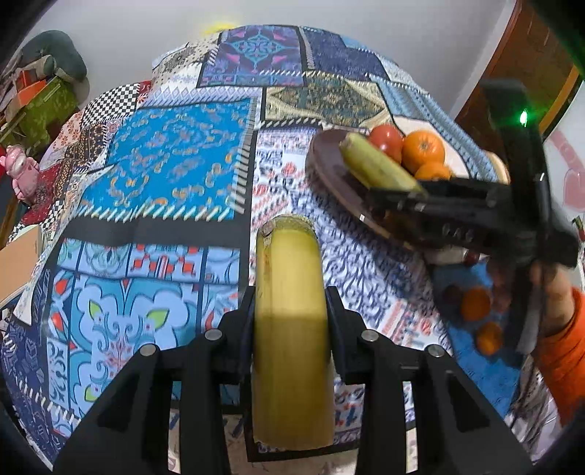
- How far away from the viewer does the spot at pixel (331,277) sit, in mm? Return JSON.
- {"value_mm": 166}
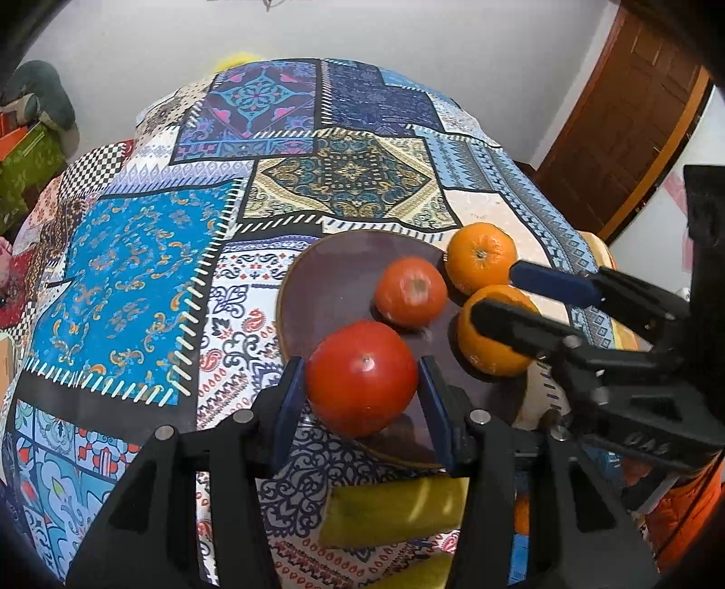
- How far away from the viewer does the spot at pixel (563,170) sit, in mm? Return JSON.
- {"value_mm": 1522}
